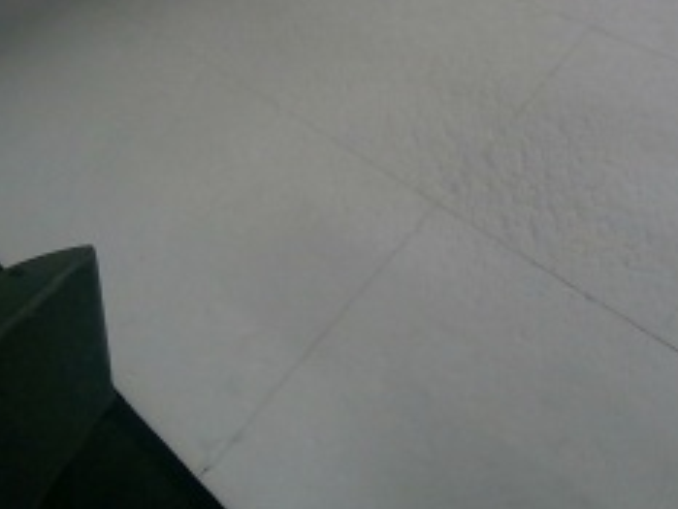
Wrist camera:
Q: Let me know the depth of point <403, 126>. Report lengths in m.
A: 0.223m
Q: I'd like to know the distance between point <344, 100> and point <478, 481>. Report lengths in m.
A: 0.139m
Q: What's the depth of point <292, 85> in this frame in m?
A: 0.242m
